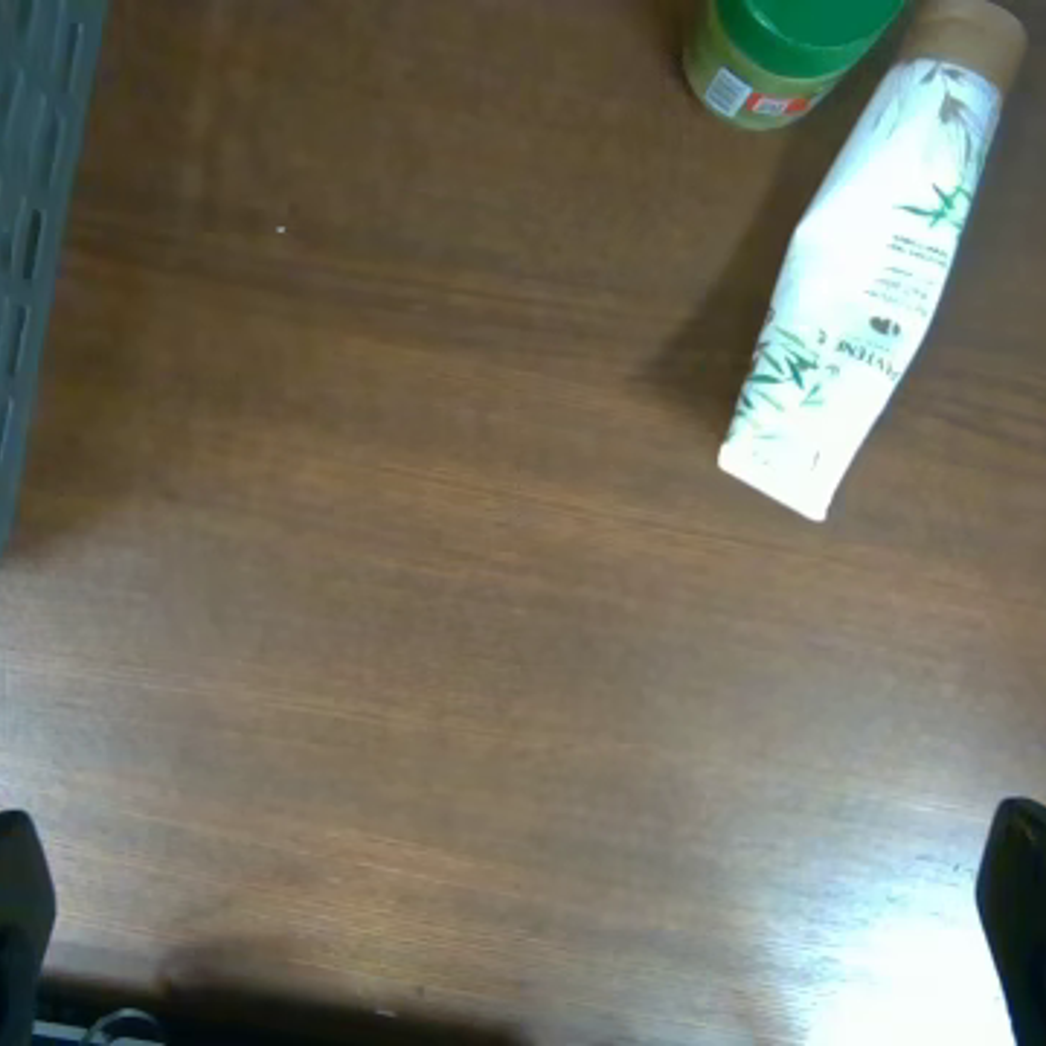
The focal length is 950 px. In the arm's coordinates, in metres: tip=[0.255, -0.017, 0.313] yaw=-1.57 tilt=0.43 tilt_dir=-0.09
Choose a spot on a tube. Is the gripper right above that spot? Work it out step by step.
Tube: at (884, 219)
Going straight down, the gripper lands at: (490, 582)
Gap right in the picture ~ 0.160 m
Gap up in the picture ~ 0.154 m
Picture right, in the arm's axes = (cos(yaw), sin(yaw)) = (cos(-1.57), sin(-1.57)) = (0.001, -1.000)
Picture up, in the arm's axes = (-sin(yaw), cos(yaw)) = (1.000, 0.001)
Move = gap right * picture right + gap up * picture up = 0.160 * (0.001, -1.000) + 0.154 * (1.000, 0.001) = (0.154, -0.160) m
Target = tip + move = (0.255, -0.017) + (0.154, -0.160) = (0.409, -0.177) m
Distance to move = sqrt(0.154**2 + (-0.160)**2) = 0.222 m
Lined up (within 0.02 m)? 0.222 >= 0.02, so no
